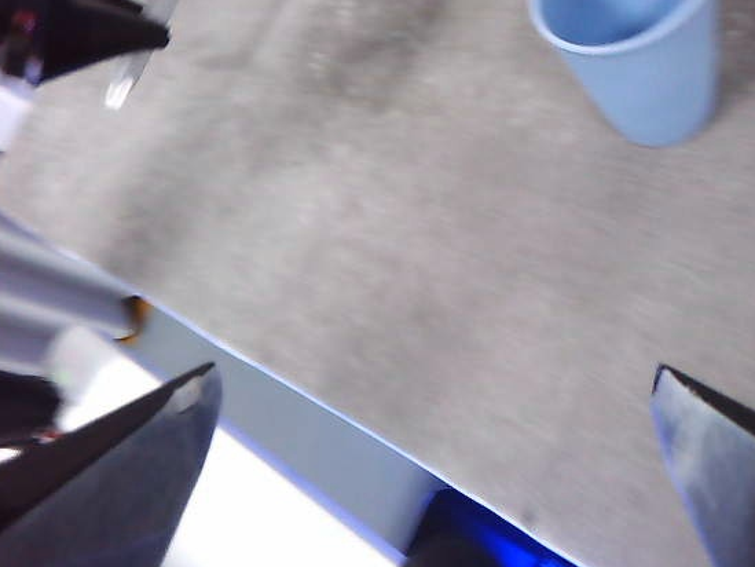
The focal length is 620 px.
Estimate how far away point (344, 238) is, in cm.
45.0
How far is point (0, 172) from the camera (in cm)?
74.4
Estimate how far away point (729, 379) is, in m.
0.30
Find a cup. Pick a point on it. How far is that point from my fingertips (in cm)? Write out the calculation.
Where the fingertips would meet: pixel (439, 379), depth ≈ 13.4 cm
Cup: pixel (623, 0), depth ≈ 32.6 cm
Ahead = object depth − fingertip depth = 32.6 − 13.4 = 19.2 cm
Right of the fingertips ≈ 9.6 cm
Down from the fingertips ≈ -16.1 cm
Total distance = √(ahead² + right² + down²) = √(19.2² + 9.6² + (-16.1)²) = 26.8 cm
